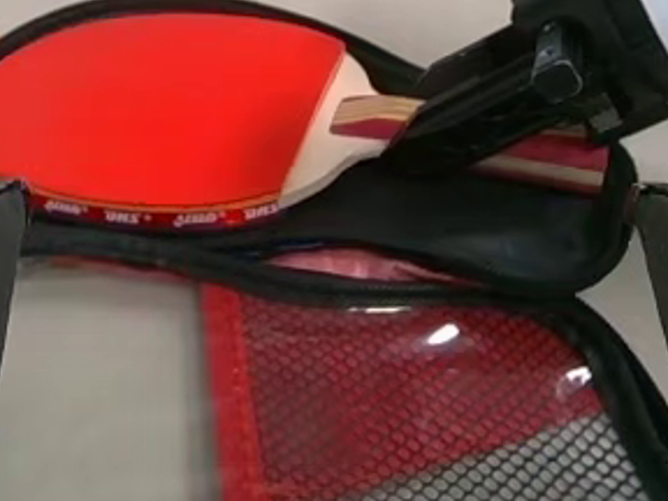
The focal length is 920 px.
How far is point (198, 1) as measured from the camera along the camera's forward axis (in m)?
0.426

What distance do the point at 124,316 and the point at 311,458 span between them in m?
0.078

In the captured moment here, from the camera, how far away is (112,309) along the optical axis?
28.4cm

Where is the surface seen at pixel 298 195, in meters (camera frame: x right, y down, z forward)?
(-0.013, -0.019, 0.313)

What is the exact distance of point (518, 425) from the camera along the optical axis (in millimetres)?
252

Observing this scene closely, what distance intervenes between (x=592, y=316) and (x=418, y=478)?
0.078 meters

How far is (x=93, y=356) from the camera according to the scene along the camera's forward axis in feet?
0.886

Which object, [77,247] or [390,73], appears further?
[390,73]

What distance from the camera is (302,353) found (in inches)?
10.56

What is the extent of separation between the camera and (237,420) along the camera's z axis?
0.252 meters

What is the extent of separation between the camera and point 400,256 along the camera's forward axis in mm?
293

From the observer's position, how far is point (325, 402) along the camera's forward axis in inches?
10.06

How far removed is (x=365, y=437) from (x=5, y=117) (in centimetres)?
20.0

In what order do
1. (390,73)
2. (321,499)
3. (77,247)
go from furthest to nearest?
1. (390,73)
2. (77,247)
3. (321,499)

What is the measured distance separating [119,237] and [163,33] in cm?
14.3

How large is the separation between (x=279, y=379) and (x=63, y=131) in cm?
14.5

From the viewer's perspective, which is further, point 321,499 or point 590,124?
point 590,124

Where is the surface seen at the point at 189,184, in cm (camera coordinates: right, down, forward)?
(-5.1, -2.3, 31.6)

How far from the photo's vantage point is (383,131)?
0.331 metres

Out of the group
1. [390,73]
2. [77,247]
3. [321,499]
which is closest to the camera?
[321,499]

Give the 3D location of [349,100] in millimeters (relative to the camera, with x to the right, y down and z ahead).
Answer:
(5, -57, 349)

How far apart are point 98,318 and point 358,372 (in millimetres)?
82
